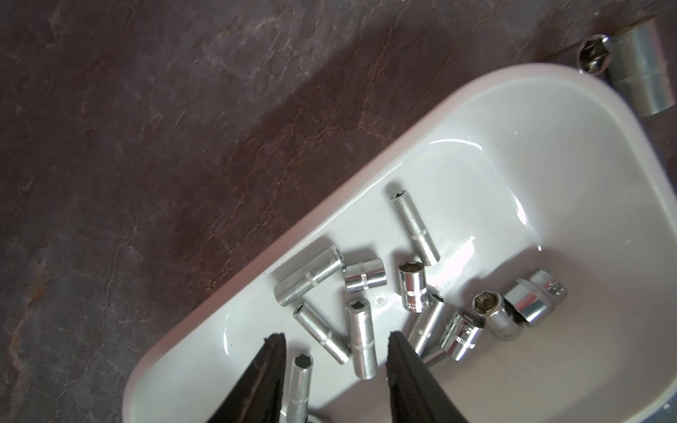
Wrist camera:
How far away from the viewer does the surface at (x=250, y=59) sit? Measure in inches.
That's 5.4 inches.
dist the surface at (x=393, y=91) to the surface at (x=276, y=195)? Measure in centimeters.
Roughly 9.2 centimeters.
